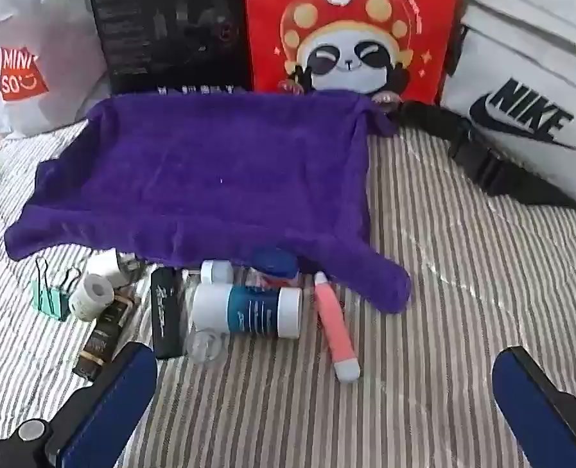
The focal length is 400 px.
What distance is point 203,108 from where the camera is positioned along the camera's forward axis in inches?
17.74

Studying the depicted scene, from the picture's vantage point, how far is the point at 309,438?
23.2 centimetres

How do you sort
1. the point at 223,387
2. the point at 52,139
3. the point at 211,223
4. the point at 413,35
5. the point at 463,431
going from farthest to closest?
the point at 52,139 > the point at 413,35 > the point at 211,223 > the point at 223,387 > the point at 463,431

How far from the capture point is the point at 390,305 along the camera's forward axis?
11.14 inches

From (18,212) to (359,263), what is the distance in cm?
39.9

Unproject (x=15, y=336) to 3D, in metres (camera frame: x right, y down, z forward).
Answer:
(-0.253, 0.092, 0.291)

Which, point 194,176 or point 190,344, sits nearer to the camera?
point 190,344

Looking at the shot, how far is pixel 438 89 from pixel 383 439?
395 millimetres

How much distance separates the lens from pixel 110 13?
411 millimetres

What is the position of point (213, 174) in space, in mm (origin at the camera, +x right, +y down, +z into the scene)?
(-77, -61, 399)

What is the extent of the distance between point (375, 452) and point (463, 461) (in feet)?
0.197

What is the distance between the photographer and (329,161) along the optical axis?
0.399m

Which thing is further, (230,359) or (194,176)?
(194,176)

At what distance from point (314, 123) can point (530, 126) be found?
0.238 meters

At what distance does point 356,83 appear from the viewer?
435 millimetres

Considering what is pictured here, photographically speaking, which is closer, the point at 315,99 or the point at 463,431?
the point at 463,431

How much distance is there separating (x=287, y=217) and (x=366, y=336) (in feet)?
0.428

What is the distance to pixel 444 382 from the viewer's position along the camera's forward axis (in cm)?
24.8

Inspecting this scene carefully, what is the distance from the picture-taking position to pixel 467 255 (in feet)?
1.045

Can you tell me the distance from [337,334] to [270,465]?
0.335 ft

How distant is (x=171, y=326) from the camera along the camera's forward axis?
284 mm

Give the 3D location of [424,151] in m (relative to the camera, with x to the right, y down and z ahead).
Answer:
(0.152, -0.093, 0.416)

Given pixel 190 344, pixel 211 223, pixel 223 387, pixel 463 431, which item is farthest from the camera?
pixel 211 223
